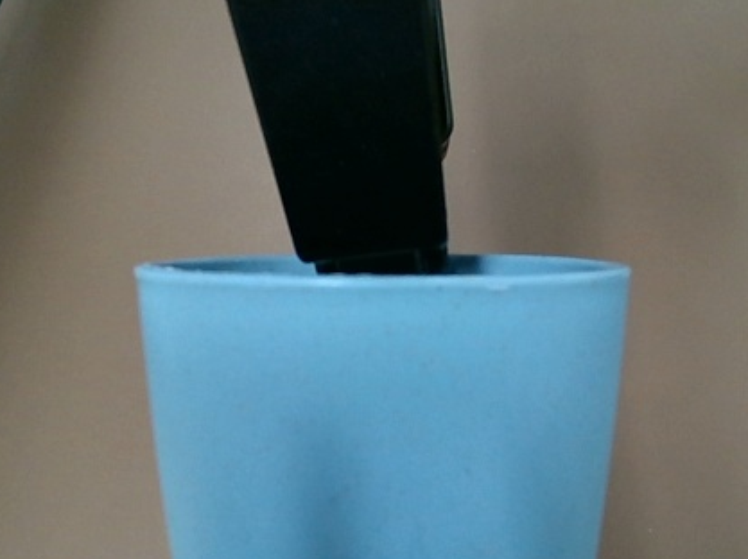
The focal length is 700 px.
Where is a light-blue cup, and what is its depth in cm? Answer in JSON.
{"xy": [382, 443], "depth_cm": 9.5}
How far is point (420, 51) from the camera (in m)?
0.138
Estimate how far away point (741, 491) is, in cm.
49.9
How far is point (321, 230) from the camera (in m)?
0.167
